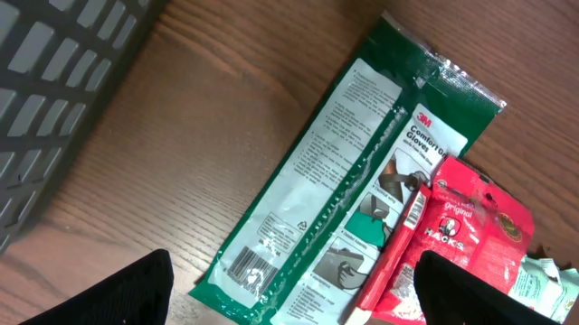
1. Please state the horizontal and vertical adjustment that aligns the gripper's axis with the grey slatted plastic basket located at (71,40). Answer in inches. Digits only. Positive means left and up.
4.8, 2.5
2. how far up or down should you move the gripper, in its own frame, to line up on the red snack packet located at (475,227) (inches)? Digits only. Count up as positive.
-3.4
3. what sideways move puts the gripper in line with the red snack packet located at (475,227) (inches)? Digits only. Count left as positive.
-6.2
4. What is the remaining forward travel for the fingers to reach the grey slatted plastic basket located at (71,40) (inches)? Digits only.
4.0
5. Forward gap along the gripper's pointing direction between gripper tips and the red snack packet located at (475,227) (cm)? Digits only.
12.8
